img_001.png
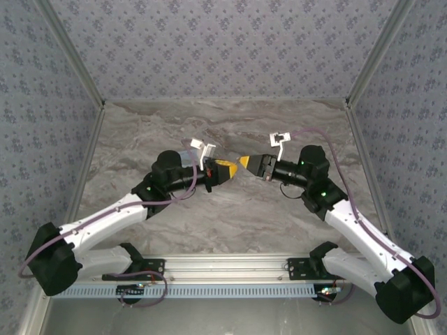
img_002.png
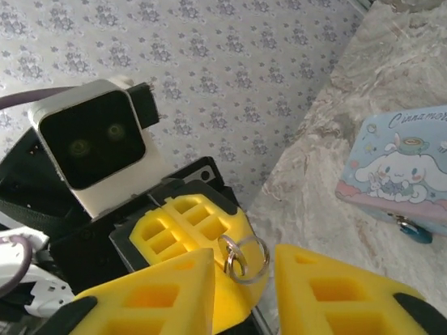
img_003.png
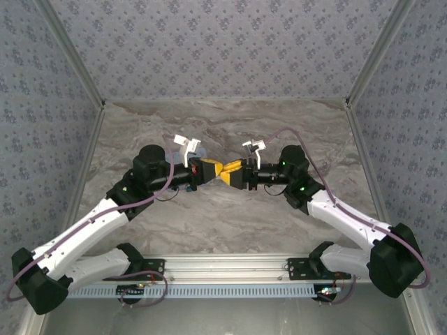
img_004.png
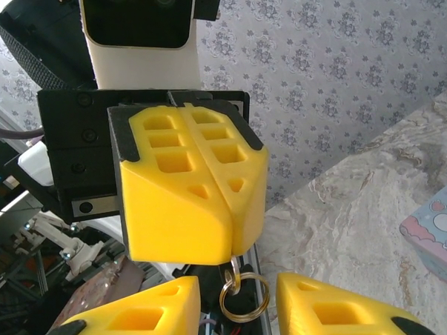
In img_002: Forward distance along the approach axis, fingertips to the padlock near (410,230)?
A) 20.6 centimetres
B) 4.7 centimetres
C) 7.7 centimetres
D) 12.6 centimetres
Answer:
A) 20.6 centimetres
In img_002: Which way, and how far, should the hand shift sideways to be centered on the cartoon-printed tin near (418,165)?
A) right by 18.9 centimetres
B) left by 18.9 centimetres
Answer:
A) right by 18.9 centimetres
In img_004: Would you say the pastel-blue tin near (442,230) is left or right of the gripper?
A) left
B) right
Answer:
B) right
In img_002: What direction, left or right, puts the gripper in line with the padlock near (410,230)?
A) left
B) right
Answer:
B) right
